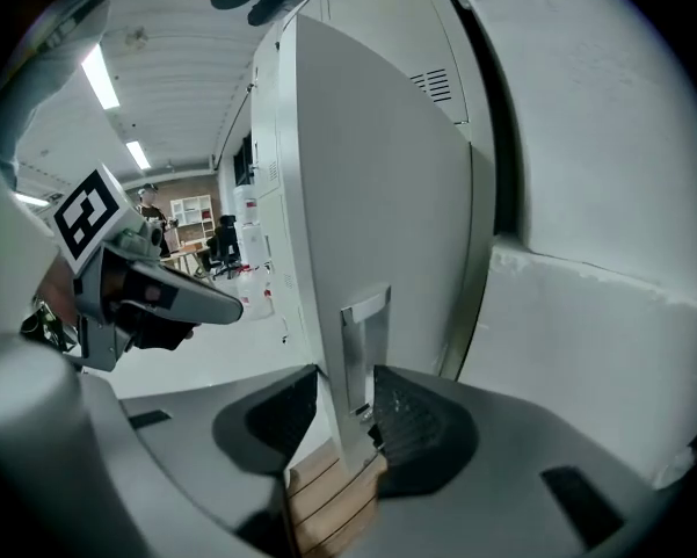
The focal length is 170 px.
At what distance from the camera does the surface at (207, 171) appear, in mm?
Roughly 3234 mm from the viewpoint.

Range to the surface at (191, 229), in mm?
Approximately 3526 mm.

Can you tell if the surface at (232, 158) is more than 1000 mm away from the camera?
Yes.

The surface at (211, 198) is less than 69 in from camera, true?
No.

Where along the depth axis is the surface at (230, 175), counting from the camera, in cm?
Somewhere near 310.6 cm.

